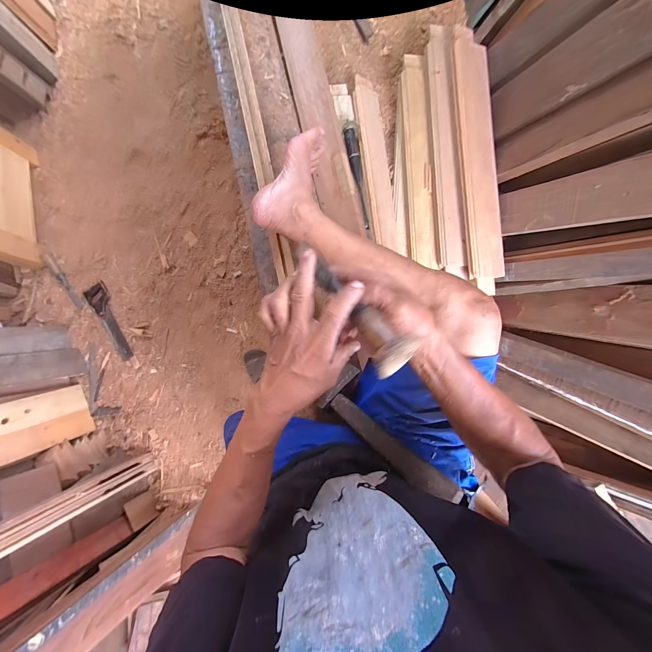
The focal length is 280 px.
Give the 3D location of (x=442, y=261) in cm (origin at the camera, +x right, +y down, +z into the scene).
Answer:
(32.6, -18.2, 79.7)

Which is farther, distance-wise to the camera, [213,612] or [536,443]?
[536,443]

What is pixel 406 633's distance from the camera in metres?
0.20

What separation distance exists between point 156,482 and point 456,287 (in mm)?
1324

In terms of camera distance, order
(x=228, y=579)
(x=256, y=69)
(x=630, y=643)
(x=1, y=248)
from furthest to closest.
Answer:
1. (x=1, y=248)
2. (x=256, y=69)
3. (x=228, y=579)
4. (x=630, y=643)

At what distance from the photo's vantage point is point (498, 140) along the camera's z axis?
0.77 m

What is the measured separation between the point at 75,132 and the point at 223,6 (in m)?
1.17

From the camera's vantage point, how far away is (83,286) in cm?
118.0

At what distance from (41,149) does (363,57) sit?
1.45 meters

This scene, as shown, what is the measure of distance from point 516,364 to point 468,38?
0.89 meters

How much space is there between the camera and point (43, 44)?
1300mm

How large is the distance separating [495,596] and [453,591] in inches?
1.09

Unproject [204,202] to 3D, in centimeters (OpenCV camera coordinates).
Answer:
(-56.2, -57.4, 131.4)

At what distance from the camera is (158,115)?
1.35m

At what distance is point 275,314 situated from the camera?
323 millimetres

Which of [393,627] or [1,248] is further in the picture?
[1,248]

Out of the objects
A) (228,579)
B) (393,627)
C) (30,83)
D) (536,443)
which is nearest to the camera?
(393,627)

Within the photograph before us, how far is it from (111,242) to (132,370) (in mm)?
565

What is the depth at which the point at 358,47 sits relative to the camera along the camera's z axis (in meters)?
0.90

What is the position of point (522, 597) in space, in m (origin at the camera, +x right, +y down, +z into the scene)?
(0.137, 0.189, 0.198)

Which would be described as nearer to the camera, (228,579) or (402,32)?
(228,579)

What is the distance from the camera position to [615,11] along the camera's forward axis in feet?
1.78

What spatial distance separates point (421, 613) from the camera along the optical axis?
0.692ft
